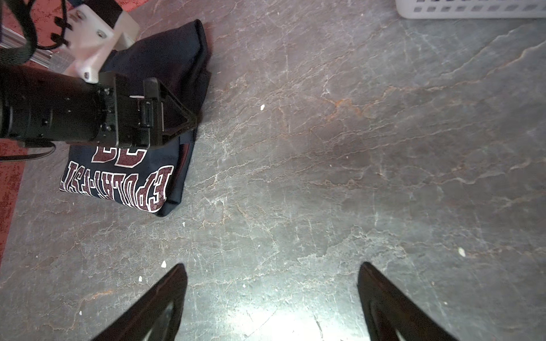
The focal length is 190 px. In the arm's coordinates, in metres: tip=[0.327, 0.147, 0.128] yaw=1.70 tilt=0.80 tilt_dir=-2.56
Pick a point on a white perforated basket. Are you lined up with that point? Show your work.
White perforated basket: pixel (438, 13)
Spot straight below the gripper: (313, 243)
Offset right in the picture ≈ 0.129 m
Offset up in the picture ≈ 0.192 m
Picture right, in the arm's axes = (cos(yaw), sin(yaw)) = (cos(1.70), sin(1.70)) = (-0.129, 0.992)
Picture up, in the arm's axes = (-sin(yaw), cos(yaw)) = (-0.992, -0.129)
Move = offset right × picture right + offset up × picture up = 0.129 × (-0.129, 0.992) + 0.192 × (-0.992, -0.129) = (-0.207, 0.103) m
Target = tip + move = (0.327, 0.147) + (-0.207, 0.103) = (0.120, 0.250) m
Length of the move = √((-0.207)² + 0.103²) = 0.231 m
Lined up (within 0.02 m)? 0.231 ≥ 0.02, so no
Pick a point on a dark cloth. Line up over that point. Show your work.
Dark cloth: pixel (139, 178)
Spot straight below the gripper: (313, 243)
Offset right in the picture ≈ -0.246 m
Offset up in the picture ≈ 0.077 m
Picture right, in the arm's axes = (cos(yaw), sin(yaw)) = (cos(1.70), sin(1.70)) = (-0.129, 0.992)
Picture up, in the arm's axes = (-sin(yaw), cos(yaw)) = (-0.992, -0.129)
Move = offset right × picture right + offset up × picture up = -0.246 × (-0.129, 0.992) + 0.077 × (-0.992, -0.129) = (-0.045, -0.254) m
Target = tip + move = (0.327, 0.147) + (-0.045, -0.254) = (0.282, -0.107) m
Length of the move = √((-0.045)² + (-0.254)²) = 0.258 m
Lined up before the move (within 0.02 m)? 0.258 ≥ 0.02, so no
